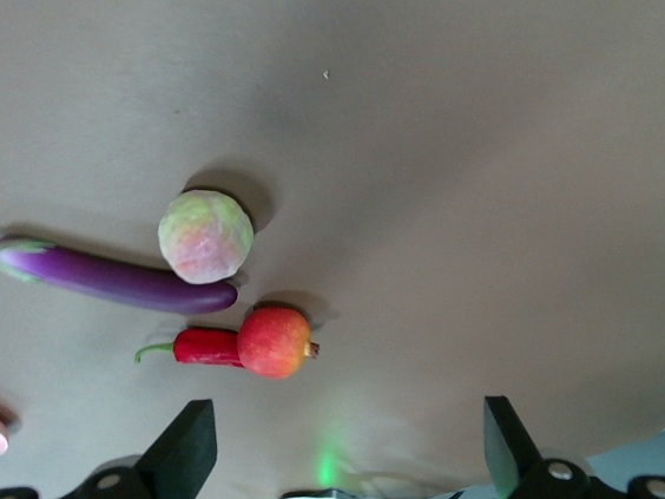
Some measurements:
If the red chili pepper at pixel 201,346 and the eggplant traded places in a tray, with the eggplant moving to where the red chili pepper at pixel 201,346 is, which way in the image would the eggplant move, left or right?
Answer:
Right.
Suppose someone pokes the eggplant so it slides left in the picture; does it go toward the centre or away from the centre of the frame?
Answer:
Away from the centre.
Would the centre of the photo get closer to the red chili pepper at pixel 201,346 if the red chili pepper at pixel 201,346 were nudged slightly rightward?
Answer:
Yes.
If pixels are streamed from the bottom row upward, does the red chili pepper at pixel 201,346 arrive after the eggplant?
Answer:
No.
